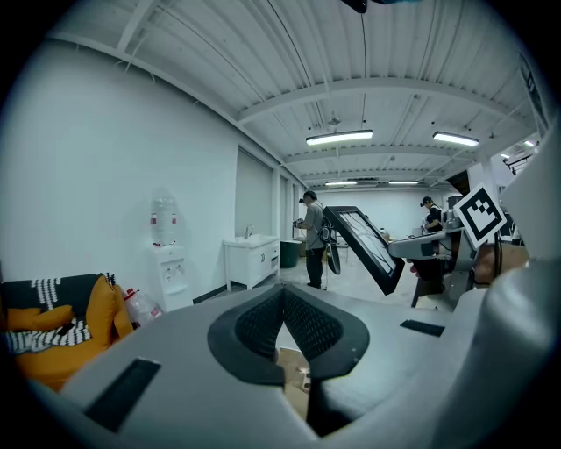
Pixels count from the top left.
Q1. The spot at [260, 168] is less than 6.8 m from camera, true? Reply YES or NO.
A1. YES

Q2. How far off is the spot at [269, 174] from whoever took this picture?
A2. That's 3.74 m.

Q3. How far is the spot at [253, 144] from where the picture was taken?
A3. That's 2.72 m.

Q4. Figure out the depth difference between the spot at [388, 213] and the closer spot at [260, 133]
A4. That's about 2.18 m.

Q5. what is distance of the spot at [298, 268] to the camera
A5. Maybe 3.23 m.

Q6. Give me the range from the camera to the spot at [354, 115].
A6. It's 1.87 m away.

